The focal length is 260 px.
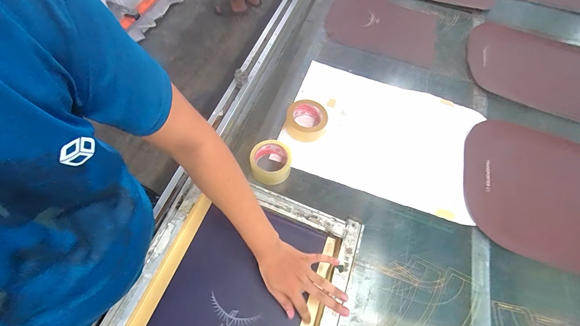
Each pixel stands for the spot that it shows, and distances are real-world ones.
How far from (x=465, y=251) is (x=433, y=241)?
6.6 cm

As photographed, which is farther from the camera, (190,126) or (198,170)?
(198,170)

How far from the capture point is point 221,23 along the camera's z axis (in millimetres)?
1979

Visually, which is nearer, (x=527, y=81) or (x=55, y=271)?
(x=55, y=271)

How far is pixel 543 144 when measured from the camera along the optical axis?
2.384 feet

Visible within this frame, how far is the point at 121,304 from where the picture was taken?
18.04 inches

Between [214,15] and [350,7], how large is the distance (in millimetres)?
1350

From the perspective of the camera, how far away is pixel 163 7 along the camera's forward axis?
1.478 meters

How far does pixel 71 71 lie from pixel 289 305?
1.544 feet

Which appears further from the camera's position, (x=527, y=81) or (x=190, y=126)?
(x=527, y=81)

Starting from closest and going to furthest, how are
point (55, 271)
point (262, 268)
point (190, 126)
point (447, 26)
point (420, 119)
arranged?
point (55, 271) < point (190, 126) < point (262, 268) < point (420, 119) < point (447, 26)

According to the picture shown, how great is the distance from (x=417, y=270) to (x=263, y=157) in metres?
0.439

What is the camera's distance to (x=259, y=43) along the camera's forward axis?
2.706ft

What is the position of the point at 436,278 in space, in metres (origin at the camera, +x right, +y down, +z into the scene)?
(0.309, 0.245, 0.563)

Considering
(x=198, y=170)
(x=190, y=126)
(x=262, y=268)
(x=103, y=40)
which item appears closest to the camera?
(x=103, y=40)

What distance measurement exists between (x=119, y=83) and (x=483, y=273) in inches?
28.88

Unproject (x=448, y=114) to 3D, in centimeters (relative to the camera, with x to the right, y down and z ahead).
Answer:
(47.0, -14.4, 79.2)

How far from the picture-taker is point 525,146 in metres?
0.732

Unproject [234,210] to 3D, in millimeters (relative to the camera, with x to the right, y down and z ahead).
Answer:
(-95, 81, 449)

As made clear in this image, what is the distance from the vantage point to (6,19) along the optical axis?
169mm

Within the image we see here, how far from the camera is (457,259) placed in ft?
1.903

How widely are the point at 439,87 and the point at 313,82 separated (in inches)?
15.91

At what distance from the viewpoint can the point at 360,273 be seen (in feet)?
1.850
